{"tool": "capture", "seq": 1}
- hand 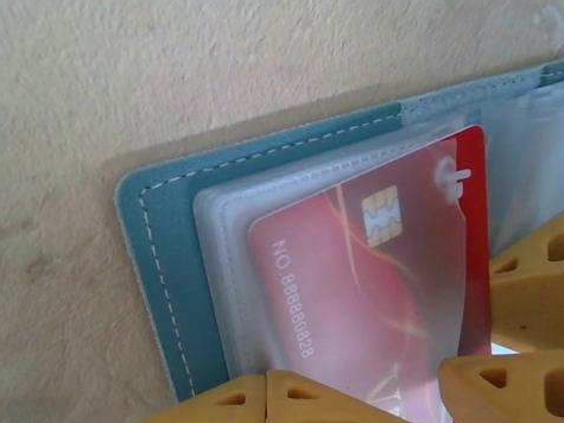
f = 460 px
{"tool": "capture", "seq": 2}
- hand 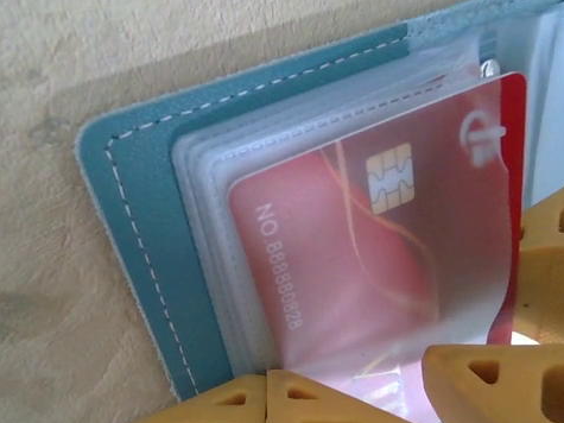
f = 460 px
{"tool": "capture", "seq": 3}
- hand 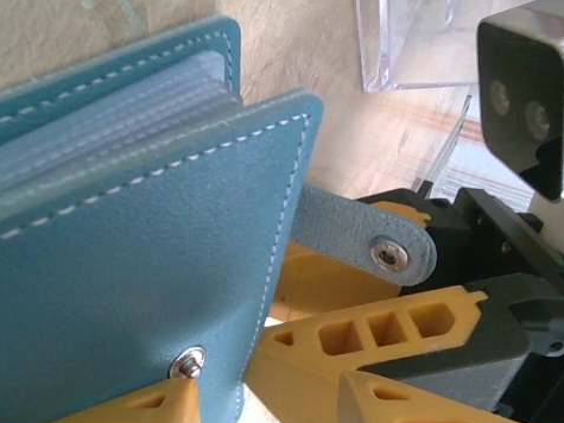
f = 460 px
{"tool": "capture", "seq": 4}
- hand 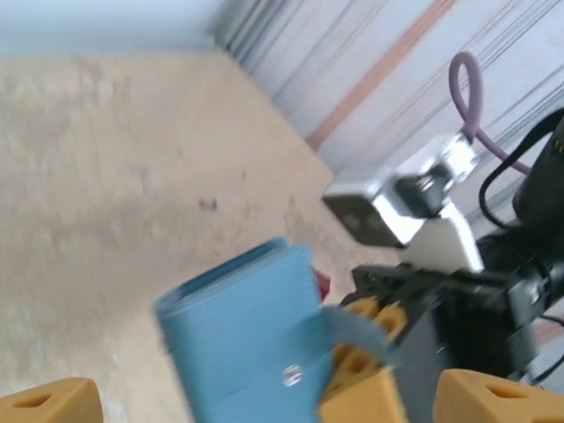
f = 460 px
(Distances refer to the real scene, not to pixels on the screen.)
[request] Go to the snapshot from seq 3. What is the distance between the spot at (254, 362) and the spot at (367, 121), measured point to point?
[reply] Straight line: 0.138 meters.
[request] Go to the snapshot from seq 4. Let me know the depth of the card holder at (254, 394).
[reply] It's 0.184 meters away.
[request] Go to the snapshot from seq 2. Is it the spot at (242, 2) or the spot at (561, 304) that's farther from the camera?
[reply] That's the spot at (561, 304).
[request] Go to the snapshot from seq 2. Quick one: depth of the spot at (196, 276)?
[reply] Close to 0.077 meters.
